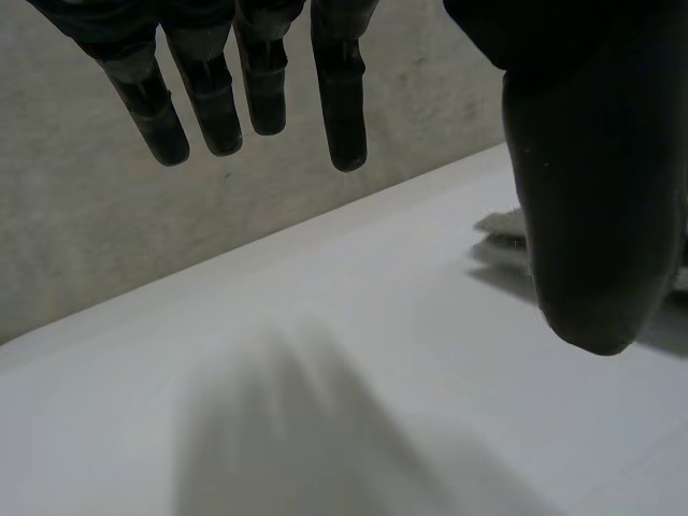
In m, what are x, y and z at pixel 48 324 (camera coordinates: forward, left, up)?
(0.542, 0.384, -0.081)

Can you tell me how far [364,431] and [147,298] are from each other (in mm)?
394

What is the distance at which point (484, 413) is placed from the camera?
0.23 metres

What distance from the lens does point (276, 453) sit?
0.24 m

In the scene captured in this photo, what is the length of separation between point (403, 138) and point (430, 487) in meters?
0.57

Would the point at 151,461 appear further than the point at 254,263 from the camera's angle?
No

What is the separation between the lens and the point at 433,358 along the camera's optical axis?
284 millimetres

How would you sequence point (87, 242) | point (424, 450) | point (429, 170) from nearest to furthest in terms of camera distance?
point (424, 450) → point (87, 242) → point (429, 170)

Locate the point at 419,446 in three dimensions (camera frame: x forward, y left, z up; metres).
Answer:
(0.224, -0.040, -0.099)

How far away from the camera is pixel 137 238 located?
561 mm

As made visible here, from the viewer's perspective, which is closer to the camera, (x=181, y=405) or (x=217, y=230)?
(x=181, y=405)

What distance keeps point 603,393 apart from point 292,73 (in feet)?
1.78

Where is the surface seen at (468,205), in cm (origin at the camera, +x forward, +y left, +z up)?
(52.2, -15.2, 6.9)

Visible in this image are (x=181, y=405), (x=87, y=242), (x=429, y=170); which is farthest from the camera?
(x=429, y=170)

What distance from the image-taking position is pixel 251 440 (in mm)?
261

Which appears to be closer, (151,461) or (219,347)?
(151,461)

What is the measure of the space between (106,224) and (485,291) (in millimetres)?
475

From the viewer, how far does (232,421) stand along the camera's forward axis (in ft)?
0.92

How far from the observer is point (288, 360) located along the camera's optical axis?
1.071 ft

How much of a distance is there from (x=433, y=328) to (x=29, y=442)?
0.32m

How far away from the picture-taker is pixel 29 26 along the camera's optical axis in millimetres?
478

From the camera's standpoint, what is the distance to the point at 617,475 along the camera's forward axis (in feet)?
0.61

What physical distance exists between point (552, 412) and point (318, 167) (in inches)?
19.37
